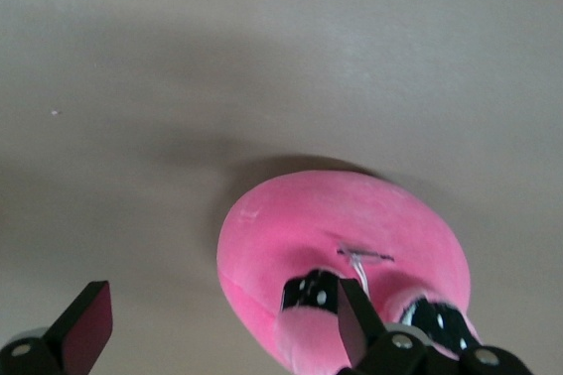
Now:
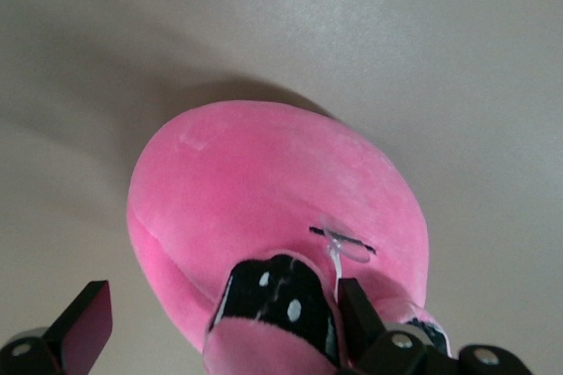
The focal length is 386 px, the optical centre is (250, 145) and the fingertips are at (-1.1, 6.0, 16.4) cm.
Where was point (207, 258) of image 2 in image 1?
[272, 288]
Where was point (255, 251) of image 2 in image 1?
[300, 273]
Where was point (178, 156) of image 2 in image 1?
[241, 225]
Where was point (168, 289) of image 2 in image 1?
[254, 320]
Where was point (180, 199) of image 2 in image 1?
[247, 253]
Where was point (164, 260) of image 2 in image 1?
[247, 299]
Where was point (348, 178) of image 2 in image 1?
[362, 211]
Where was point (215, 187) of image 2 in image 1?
[268, 239]
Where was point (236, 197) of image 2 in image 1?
[282, 242]
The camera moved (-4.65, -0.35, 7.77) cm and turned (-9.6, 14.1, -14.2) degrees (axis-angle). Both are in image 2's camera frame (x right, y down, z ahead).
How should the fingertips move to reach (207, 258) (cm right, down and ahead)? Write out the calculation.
Same point in image 1: (272, 288)
Lens distortion: small
Corrected for the turn = (272, 288) rotated by (9.6, -14.1, 14.2) degrees = (151, 211)
Parallax in x = 151 - 207 = -56 px
Pixels from centre = 151 - 250 = -99 px
Depth = (focal length × move right - pixels from centre × move ahead) / parallax = (386 × (-4.65) - (-99) × 7.77) / (-56) = (-1794.9 - (-769.23)) / (-56) = -1025.67 / (-56) = 18.3 cm
Right of the camera = (x - centre x) × depth / focal length = (207 - 250) × 18.3 / 386 = -2.0 cm
Down from the camera = (y - centre y) × depth / focal length = (258 - 145) × 18.3 / 386 = 5.4 cm
From the fingertips = (right, down, depth) - fingertips = (-2.0, 5.4, 18.3) - (-1.1, 6.0, 16.4) = (-0.9, -0.6, 1.9) cm
Would the fingertips close on that exact spot? no
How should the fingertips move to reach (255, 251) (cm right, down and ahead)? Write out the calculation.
Same point in image 1: (300, 273)
Lens distortion: small
Corrected for the turn = (300, 273) rotated by (9.6, -14.1, 14.2) degrees = (181, 202)
Parallax in x = 181 - 255 = -74 px
Pixels from centre = 181 - 250 = -69 px
Depth = (focal length × move right - pixels from centre × move ahead) / parallax = (386 × (-4.65) - (-69) × 7.77) / (-74) = (-1794.9 - (-536.13)) / (-74) = -1258.77 / (-74) = 17.0 cm
Right of the camera = (x - centre x) × depth / focal length = (255 - 250) × 17.0 / 386 = 0.2 cm
Down from the camera = (y - centre y) × depth / focal length = (251 - 145) × 17.0 / 386 = 4.7 cm
From the fingertips = (right, down, depth) - fingertips = (0.2, 4.7, 17.0) - (-1.1, 6.0, 16.4) = (1.3, -1.3, 0.6) cm
Would the fingertips close on that exact spot? maybe
